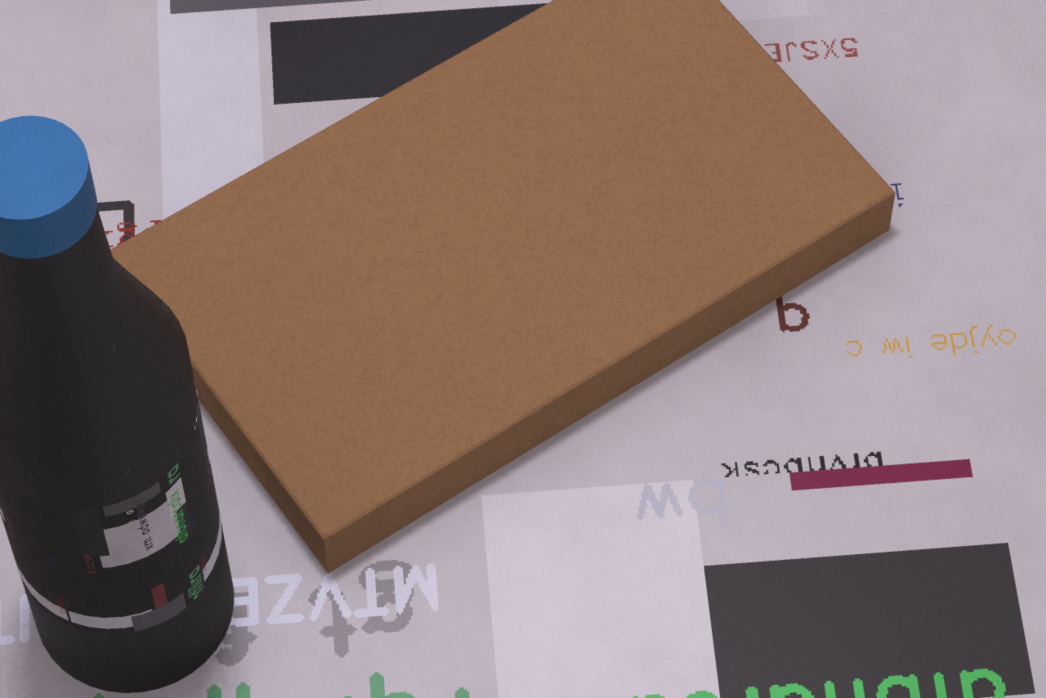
which is nearer, the bottle @ (x=100, y=436) or the box @ (x=499, y=254) -> the bottle
Point (x=230, y=440) is less than 200 cm from camera, true? -> yep
What depth would a depth sensor at the camera report for point (x=230, y=427) (centimetres)? -> roughly 96.5 cm
